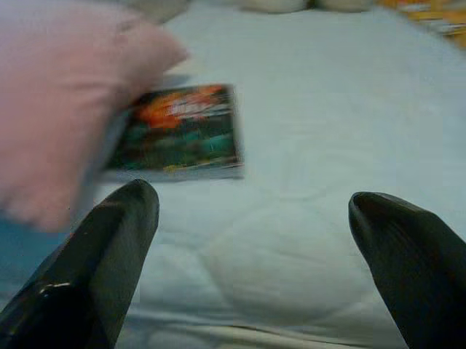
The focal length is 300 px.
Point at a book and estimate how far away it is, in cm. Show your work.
Location: (183, 131)
Edges: (119, 136), (237, 130)
Apparent size = √((237 - 119)² + (136 - 130)²) = 118 px
Actual size ≈ 15.6 cm
Depth = focal length × actual size / apparent size = 300 × 15.6 / 118 = 39.7 cm
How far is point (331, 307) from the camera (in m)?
0.288
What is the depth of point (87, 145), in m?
0.291
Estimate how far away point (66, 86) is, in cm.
30.2
